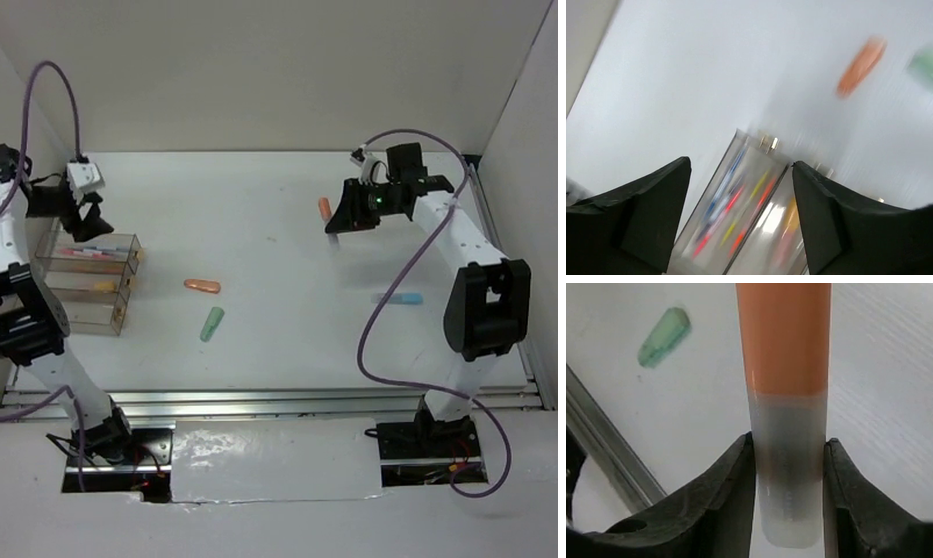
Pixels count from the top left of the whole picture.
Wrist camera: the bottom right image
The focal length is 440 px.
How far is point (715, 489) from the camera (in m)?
0.096
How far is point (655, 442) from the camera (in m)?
0.481
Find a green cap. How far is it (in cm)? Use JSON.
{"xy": [663, 338], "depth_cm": 43.3}
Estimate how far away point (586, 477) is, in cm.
57.3
